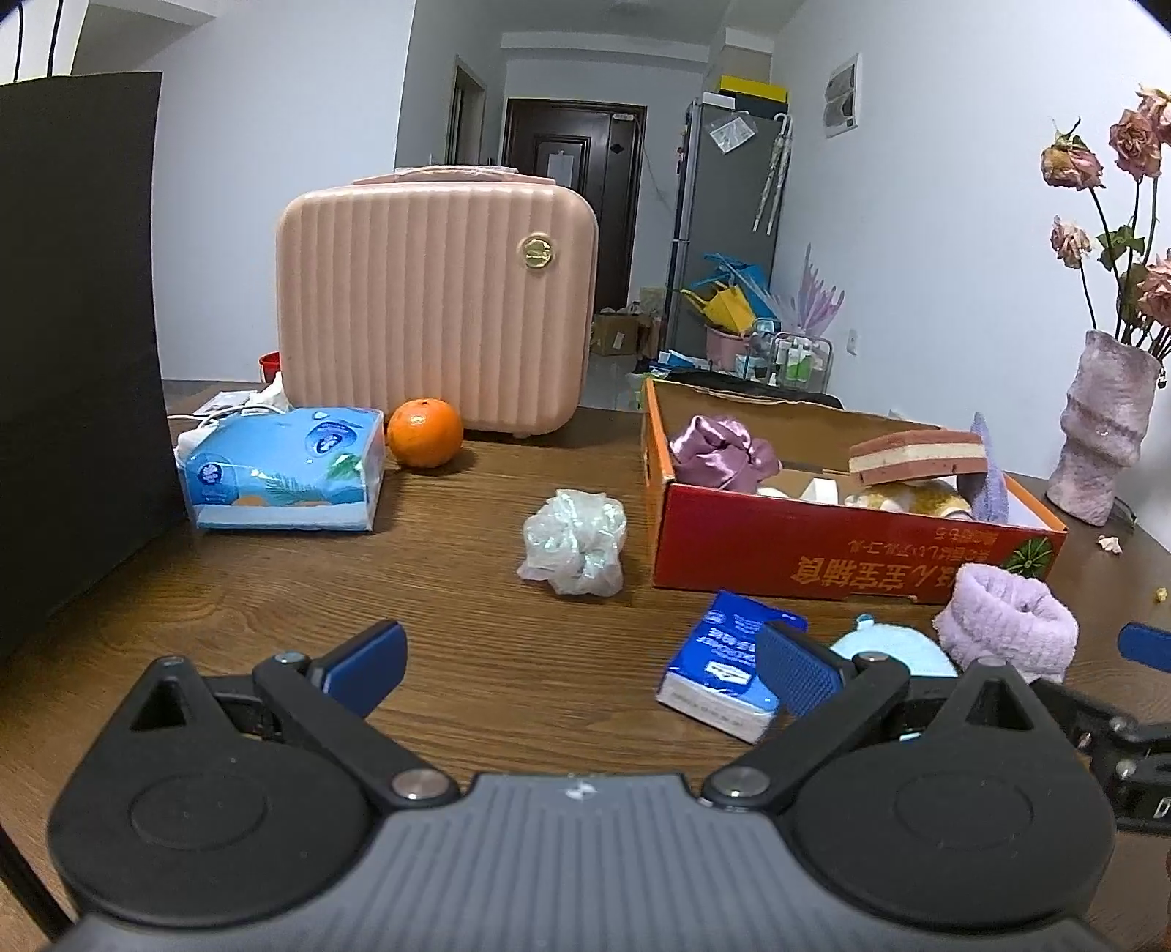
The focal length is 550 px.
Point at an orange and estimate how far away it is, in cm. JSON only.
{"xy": [424, 431], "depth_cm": 42.1}
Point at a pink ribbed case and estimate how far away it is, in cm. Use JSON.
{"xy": [408, 288], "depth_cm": 44.1}
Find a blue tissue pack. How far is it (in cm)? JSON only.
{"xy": [713, 685], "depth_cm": 22.3}
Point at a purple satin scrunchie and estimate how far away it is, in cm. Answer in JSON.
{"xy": [717, 454], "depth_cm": 35.1}
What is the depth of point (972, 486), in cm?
36.2
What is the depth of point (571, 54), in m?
3.498
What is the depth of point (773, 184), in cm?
253.7
